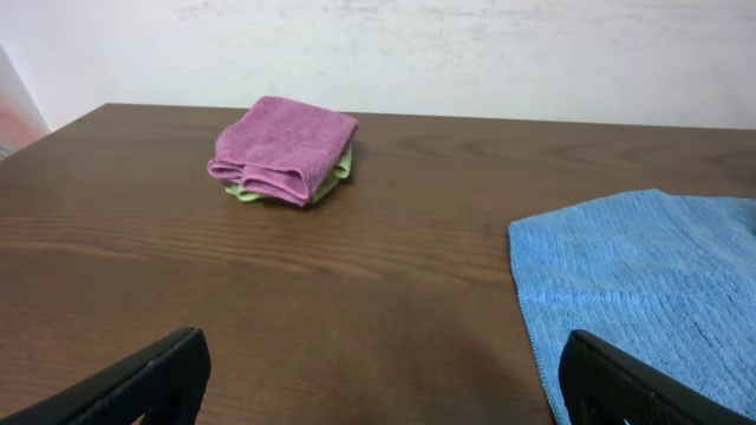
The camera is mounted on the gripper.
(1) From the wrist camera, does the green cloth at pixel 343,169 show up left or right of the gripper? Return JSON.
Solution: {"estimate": "left"}
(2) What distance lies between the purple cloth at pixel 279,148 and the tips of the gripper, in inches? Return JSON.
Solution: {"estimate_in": 13.2}
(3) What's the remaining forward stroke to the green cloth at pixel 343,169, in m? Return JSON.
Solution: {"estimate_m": 0.327}
